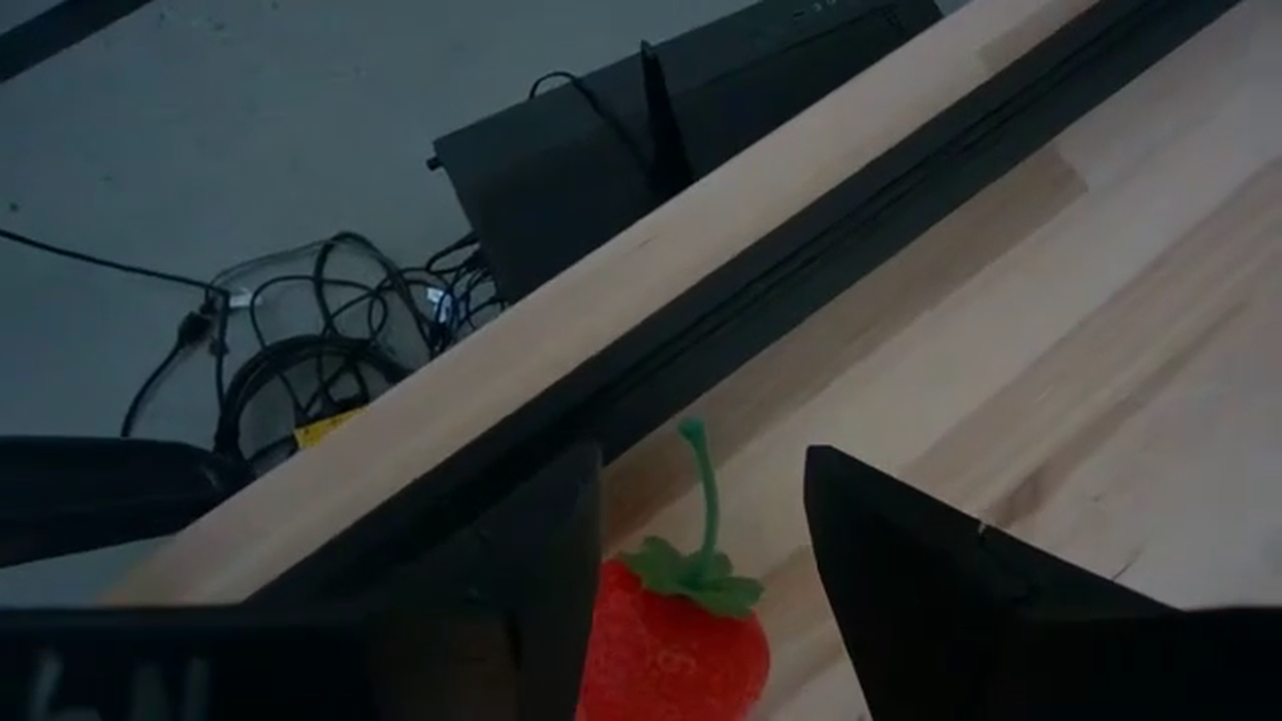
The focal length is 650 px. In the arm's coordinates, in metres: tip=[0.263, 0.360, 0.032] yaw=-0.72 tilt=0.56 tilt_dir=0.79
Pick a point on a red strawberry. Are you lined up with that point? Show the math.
Red strawberry: at (672, 639)
Where the gripper would land: (684, 487)
Offset right in the picture ≈ -0.004 m
Offset up in the picture ≈ -0.030 m
Picture right, in the arm's axes = (cos(yaw), sin(yaw)) = (cos(-0.72), sin(-0.72)) = (0.752, -0.659)
Picture up, in the arm's axes = (-sin(yaw), cos(yaw)) = (0.659, 0.752)
Move = offset right × picture right + offset up × picture up = -0.004 × (0.752, -0.659) + (-0.030) × (0.659, 0.752) = (-0.023, -0.020) m
Goal = tip + move = (0.263, 0.360) + (-0.023, -0.020) = (0.240, 0.340) m
Length of the move = √((-0.023)² + (-0.020)²) = 0.030 m
Lined up (within 0.02 m)? 0.030 ≥ 0.02, so no
